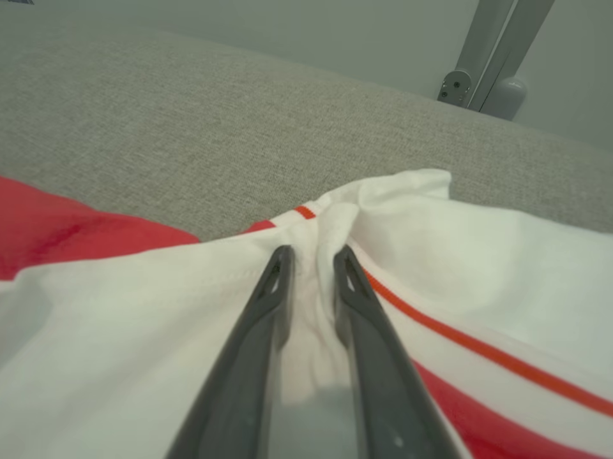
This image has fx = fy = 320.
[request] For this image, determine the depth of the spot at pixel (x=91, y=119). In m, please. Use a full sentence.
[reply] From the viewpoint of this photo, the spot at pixel (x=91, y=119) is 0.181 m away.
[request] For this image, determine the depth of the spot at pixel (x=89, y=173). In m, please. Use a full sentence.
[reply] From the viewpoint of this photo, the spot at pixel (x=89, y=173) is 0.154 m away.
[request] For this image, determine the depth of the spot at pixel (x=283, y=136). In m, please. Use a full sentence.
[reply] From the viewpoint of this photo, the spot at pixel (x=283, y=136) is 0.180 m away.
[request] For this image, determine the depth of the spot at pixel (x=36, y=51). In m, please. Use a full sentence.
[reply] From the viewpoint of this photo, the spot at pixel (x=36, y=51) is 0.238 m away.
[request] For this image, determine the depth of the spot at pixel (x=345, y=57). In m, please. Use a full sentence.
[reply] From the viewpoint of this photo, the spot at pixel (x=345, y=57) is 0.460 m away.
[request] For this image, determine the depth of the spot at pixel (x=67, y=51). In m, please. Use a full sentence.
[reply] From the viewpoint of this photo, the spot at pixel (x=67, y=51) is 0.238 m away.
